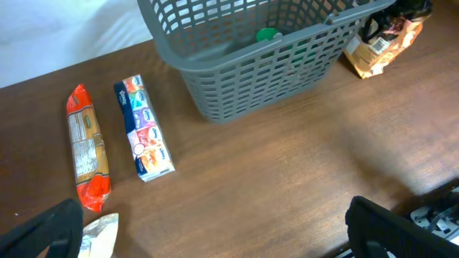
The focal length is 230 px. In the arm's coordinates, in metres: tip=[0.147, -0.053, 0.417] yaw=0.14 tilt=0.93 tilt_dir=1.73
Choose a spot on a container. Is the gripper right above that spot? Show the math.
Container: pixel (259, 79)
Spot straight below the gripper: (233, 240)
Offset right in the image ≈ 0.051 m
Offset up in the image ≈ 0.274 m
Image right, in the arm's axes = (cos(yaw), sin(yaw)) = (cos(0.14), sin(0.14)) = (0.990, 0.140)
Image up, in the arm's axes = (-sin(yaw), cos(yaw)) = (-0.140, 0.990)
Move = offset right × image right + offset up × image up = 0.051 × (0.990, 0.140) + 0.274 × (-0.140, 0.990) = (0.012, 0.278) m
New position = tip + move = (0.147, -0.053) + (0.012, 0.278) = (0.159, 0.225) m
Distance to move = √(0.012² + 0.278²) = 0.278 m
Lined up (within 0.02 m)? 0.278 ≥ 0.02, so no
